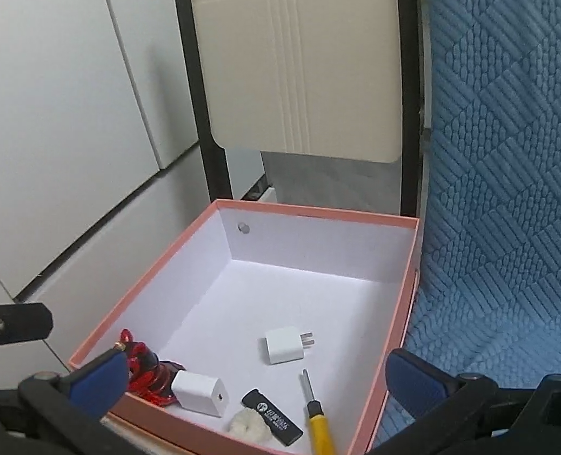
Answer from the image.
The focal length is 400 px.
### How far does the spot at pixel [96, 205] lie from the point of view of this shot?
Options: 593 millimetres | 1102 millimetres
593 millimetres

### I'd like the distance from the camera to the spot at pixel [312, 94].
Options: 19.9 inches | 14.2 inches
19.9 inches

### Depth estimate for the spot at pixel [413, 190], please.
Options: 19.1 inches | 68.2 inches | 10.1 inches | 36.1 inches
19.1 inches

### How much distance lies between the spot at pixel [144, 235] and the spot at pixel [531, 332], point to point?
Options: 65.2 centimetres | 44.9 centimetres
65.2 centimetres

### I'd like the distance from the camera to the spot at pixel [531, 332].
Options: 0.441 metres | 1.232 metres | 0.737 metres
0.441 metres

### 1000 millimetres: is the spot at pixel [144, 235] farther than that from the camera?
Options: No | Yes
No

